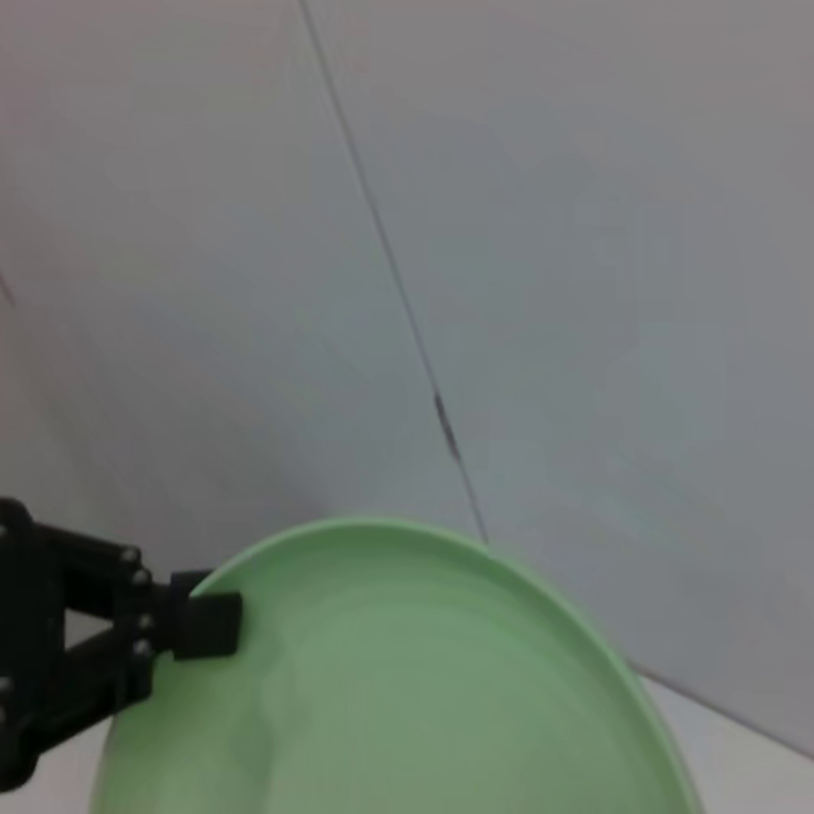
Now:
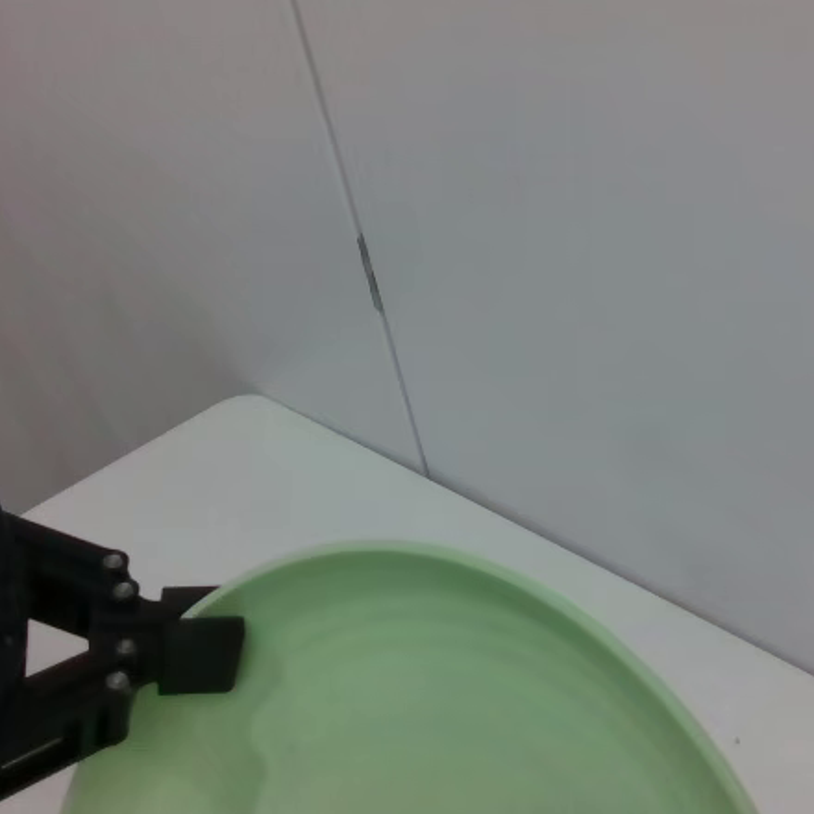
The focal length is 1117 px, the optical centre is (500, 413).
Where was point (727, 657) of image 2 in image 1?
[798, 782]
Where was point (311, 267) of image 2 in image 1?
[391, 421]
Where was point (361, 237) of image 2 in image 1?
[438, 396]
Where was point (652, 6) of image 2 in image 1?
[684, 215]
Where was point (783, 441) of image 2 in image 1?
out of view
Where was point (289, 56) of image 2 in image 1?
[368, 245]
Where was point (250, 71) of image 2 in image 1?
[333, 257]
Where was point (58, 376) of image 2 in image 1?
[153, 515]
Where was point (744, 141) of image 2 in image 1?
[773, 325]
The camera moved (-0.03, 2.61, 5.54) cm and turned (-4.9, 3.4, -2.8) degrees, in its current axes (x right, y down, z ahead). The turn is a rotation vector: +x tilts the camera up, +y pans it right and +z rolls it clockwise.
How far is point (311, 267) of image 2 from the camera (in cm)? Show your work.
In image 1: (391, 421)
Lens distortion: small
With the camera's turn undone = (391, 421) rotated by (4.9, -3.4, 2.8) degrees = (325, 318)
Shift in y = 318 − 267 = 51 px
Pixels from centre = 318 − 413 = -95 px
Depth = (focal length × move down − pixels from centre × move ahead) ÷ shift = (1117 × 2.61 − (-95) × 5.54) ÷ 51 = (2915.37 − (-526.3)) ÷ 51 = 3441.67 ÷ 51 = 67.5 cm
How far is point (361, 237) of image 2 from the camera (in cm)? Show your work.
In image 1: (438, 396)
Lens distortion: small
With the camera's turn undone = (438, 396) rotated by (4.9, -3.4, 2.8) degrees = (374, 295)
Shift in y = 295 − 237 = 58 px
Pixels from centre = 295 − 413 = -118 px
Depth = (focal length × move down − pixels from centre × move ahead) ÷ shift = (1117 × 2.61 − (-118) × 5.54) ÷ 58 = (2915.37 − (-653.72)) ÷ 58 = 3569.09 ÷ 58 = 61.5 cm
